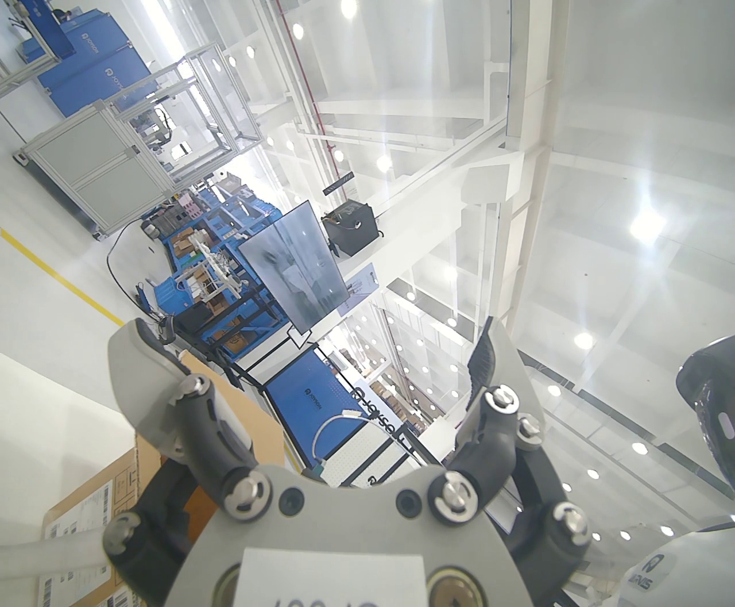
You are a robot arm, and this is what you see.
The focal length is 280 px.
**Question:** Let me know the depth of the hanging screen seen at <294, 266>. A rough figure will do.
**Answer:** About 222cm from the camera.

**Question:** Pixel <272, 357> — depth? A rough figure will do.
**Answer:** About 296cm.

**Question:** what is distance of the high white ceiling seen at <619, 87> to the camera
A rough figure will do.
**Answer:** Depth: 213cm.

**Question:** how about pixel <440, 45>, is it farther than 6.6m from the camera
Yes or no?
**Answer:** No.

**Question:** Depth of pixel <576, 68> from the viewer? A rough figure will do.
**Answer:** 228cm or so.

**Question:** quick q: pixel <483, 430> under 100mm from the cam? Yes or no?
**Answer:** Yes.

